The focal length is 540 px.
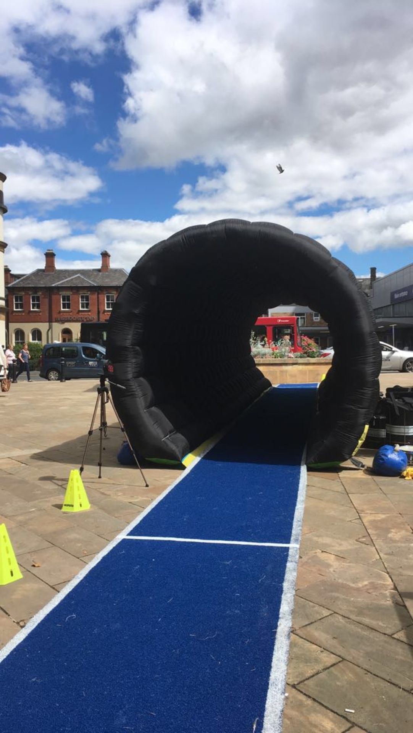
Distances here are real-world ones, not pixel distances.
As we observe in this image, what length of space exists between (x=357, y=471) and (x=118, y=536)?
4246 mm

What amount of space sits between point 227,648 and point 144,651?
1.79 ft

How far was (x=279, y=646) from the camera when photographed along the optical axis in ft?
11.8

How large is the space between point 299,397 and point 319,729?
1539 centimetres

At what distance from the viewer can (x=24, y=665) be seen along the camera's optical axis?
344 cm

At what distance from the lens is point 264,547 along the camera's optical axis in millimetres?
5277

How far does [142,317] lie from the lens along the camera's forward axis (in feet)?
27.9

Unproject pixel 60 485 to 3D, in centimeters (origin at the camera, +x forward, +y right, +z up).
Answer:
(777, -208, -170)

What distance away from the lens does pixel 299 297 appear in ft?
47.9

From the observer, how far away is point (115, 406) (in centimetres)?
836

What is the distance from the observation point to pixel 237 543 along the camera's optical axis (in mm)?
5414

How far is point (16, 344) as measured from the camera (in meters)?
56.9

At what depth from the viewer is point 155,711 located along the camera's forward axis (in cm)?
299

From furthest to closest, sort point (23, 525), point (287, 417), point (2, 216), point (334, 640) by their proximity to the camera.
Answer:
point (2, 216) → point (287, 417) → point (23, 525) → point (334, 640)

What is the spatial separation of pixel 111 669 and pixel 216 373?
10.7 metres

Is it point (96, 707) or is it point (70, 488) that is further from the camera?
point (70, 488)

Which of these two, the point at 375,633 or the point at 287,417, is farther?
the point at 287,417

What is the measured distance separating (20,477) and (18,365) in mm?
25139

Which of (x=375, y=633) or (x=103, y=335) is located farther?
(x=103, y=335)

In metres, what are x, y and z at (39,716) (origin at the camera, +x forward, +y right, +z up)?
(2.98, -0.92, -1.92)

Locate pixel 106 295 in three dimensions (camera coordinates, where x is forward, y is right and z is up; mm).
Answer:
(58500, -10771, 7652)

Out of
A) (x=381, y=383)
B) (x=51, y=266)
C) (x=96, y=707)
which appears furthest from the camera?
(x=51, y=266)

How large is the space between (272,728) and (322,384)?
1381cm
